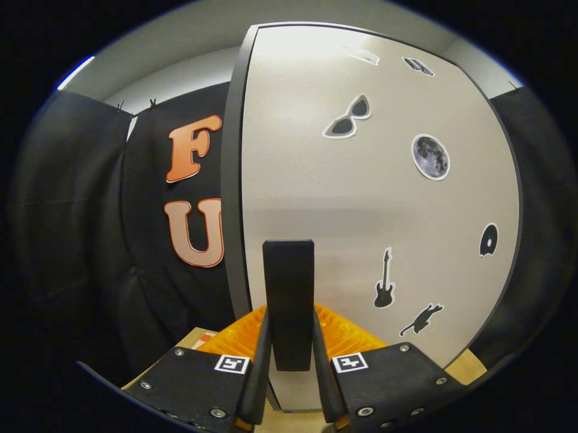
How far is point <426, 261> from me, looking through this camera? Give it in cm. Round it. Around 14 centimeters
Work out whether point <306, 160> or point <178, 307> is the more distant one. Point <178, 307>
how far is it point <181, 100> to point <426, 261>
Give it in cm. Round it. Around 118 centimeters
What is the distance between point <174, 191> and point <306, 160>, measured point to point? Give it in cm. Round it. Around 76 centimeters
